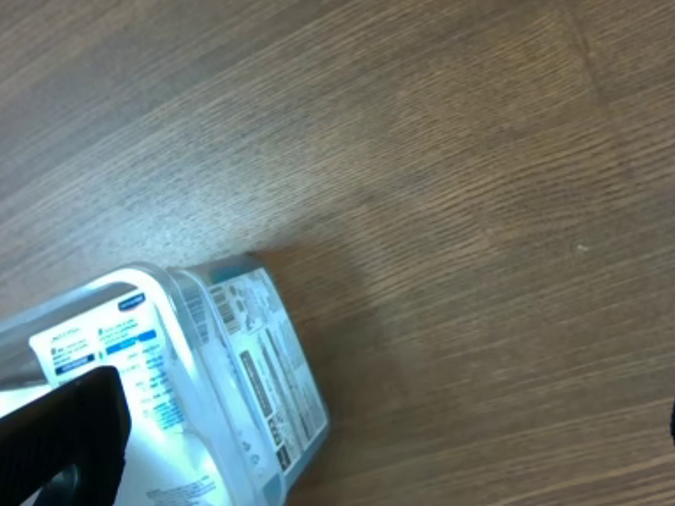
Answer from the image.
> What is the current distance between the fingertips and the container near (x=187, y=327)? In cm, please.
It's 17.2 cm.
